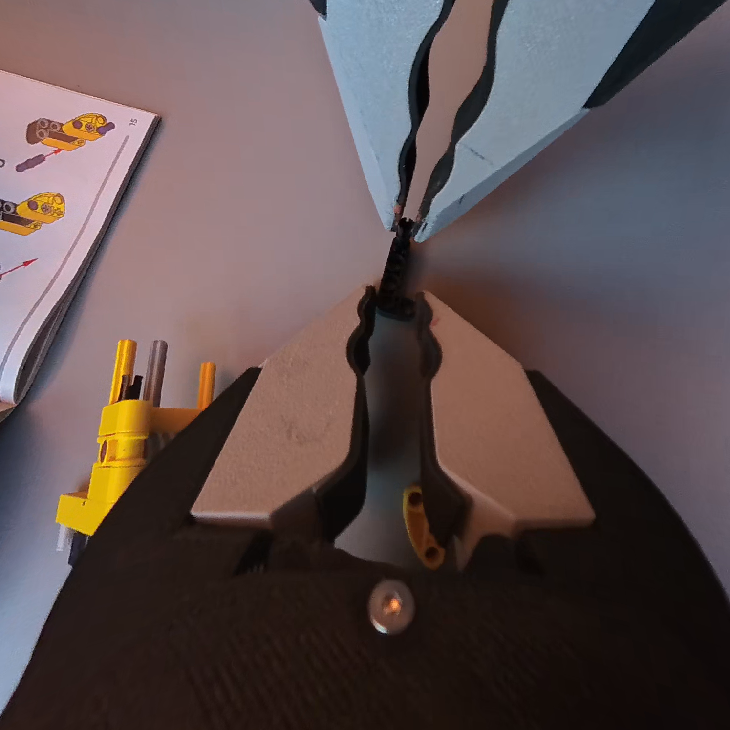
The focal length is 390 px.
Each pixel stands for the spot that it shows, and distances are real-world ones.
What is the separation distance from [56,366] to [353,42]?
0.470 ft

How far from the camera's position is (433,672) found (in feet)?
0.154

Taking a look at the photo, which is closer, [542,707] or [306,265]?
[542,707]

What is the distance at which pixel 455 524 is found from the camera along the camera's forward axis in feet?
0.242

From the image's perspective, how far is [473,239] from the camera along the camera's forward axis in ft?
0.515

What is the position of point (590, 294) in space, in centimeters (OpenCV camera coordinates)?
(9.5, -3.0, 15.5)

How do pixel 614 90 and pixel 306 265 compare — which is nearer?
pixel 614 90

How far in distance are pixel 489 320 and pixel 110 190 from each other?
0.156 meters

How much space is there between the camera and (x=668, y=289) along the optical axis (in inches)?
6.13

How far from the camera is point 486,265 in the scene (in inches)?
6.13

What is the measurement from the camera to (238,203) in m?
0.157

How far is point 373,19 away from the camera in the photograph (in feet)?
0.244

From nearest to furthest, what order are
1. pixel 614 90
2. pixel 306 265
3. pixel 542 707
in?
pixel 542 707 < pixel 614 90 < pixel 306 265

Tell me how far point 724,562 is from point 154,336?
0.225 metres

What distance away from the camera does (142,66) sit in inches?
6.44

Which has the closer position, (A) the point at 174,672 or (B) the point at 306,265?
(A) the point at 174,672

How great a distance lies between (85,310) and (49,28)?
4.97 inches

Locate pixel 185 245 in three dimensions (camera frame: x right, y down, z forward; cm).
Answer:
(-6.9, -4.7, 15.4)

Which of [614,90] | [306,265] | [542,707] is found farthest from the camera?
[306,265]

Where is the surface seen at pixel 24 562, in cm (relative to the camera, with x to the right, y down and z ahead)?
(-10.6, 6.1, 14.0)

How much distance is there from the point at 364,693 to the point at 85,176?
0.613 ft

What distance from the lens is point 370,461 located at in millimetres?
145

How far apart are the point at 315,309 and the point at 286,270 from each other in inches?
0.75
